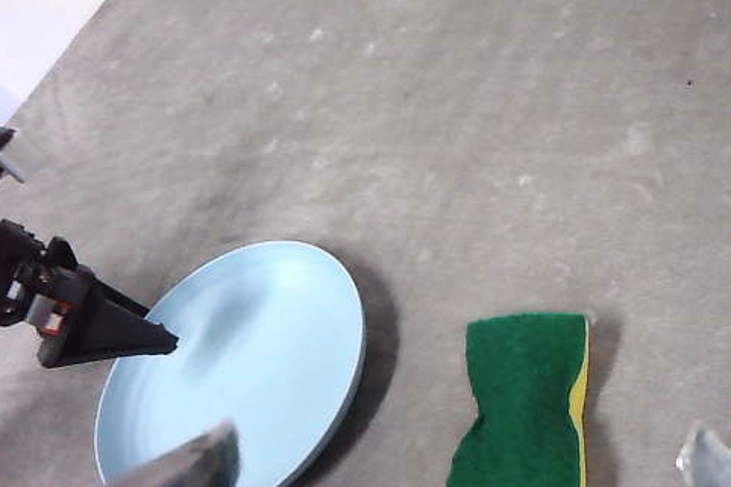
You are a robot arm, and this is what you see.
The cloth at [527, 411] appears at a camera distance of 33.8cm.
With the gripper as reference, the cloth at [527, 411] sits to the right.
